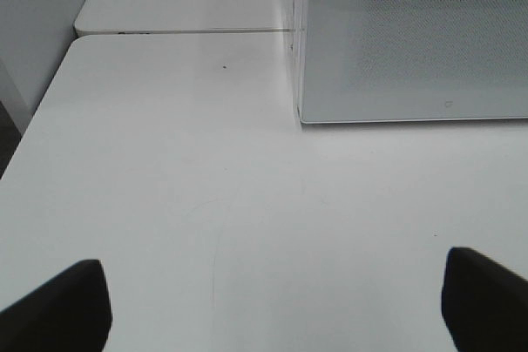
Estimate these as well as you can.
How far is the microwave located at x=375, y=60 from where the picture was taken, in centimeters?
=> 45.8cm
what in-plane offset gets the end effector aligned with the microwave located at x=375, y=60 in the wrist cam view
I need it in centimeters.
=> 10.9cm right, 3.8cm up
